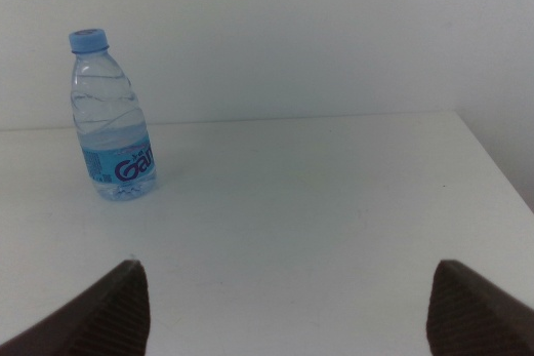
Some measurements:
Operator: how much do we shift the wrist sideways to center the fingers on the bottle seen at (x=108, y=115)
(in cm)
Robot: left 15.6 cm
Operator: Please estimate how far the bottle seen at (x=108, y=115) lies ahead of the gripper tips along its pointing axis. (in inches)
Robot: 13.0 in
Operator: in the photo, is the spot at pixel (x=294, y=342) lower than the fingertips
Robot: yes
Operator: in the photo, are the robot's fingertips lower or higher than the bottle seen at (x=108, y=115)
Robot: lower
